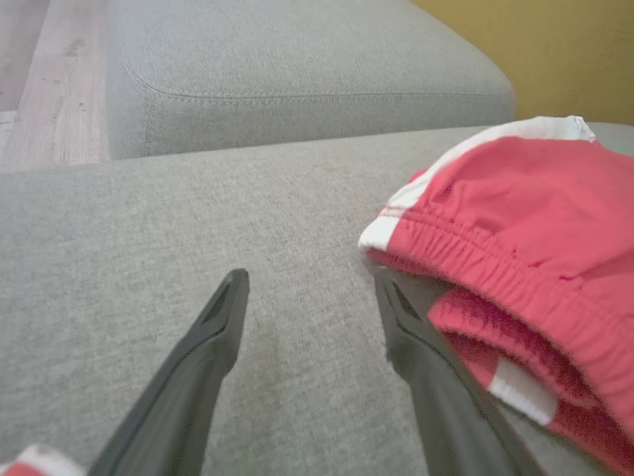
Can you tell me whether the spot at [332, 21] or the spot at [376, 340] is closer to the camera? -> spot at [376, 340]
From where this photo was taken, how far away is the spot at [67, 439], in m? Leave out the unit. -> 0.079
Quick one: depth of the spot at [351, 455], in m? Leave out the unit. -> 0.089
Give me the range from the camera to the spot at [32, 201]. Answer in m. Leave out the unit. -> 0.131
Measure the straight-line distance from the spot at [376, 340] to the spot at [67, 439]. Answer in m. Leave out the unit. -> 0.097
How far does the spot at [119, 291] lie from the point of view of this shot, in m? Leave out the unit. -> 0.111
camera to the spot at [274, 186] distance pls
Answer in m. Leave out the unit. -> 0.166
